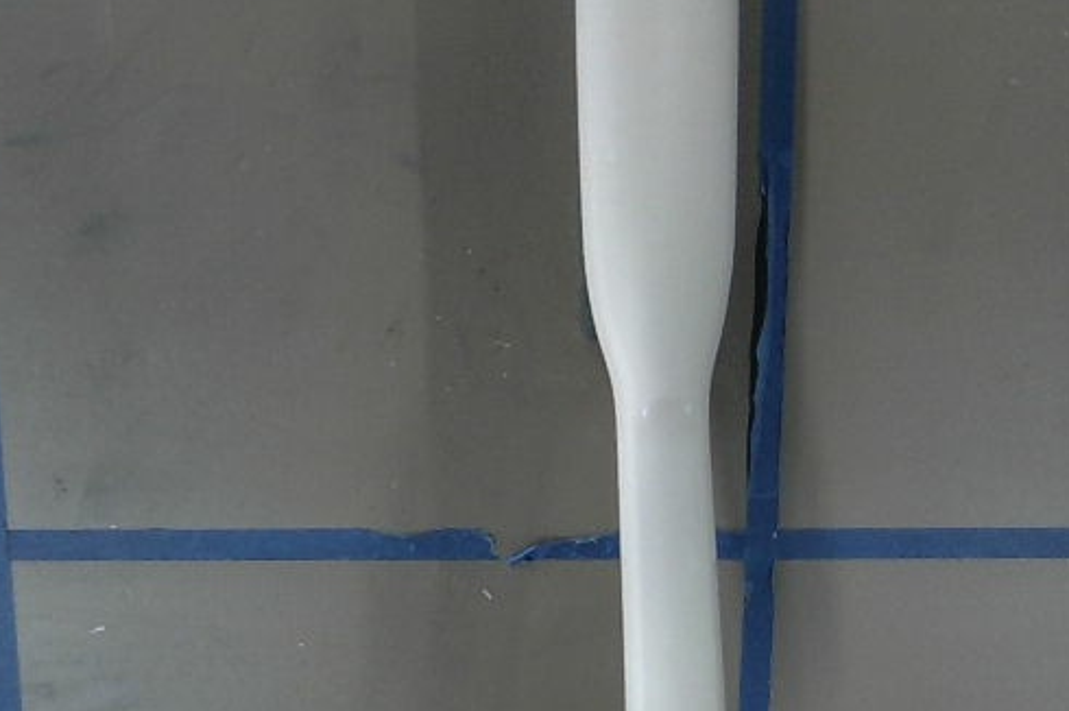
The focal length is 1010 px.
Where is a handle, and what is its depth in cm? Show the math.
Position in the image: (675, 694)
Edge pixels: (625, 651), (721, 648)
Size in pixels = √((721 − 625)² + (651 − 648)²) = 96 px
Physical size ≈ 2.3 cm
Depth = focal length × physical size ÷ size in pixels = 1010 × 2.3 ÷ 96 = 24.2 cm
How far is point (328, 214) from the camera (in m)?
0.298
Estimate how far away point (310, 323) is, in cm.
30.3
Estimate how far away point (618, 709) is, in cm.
32.4
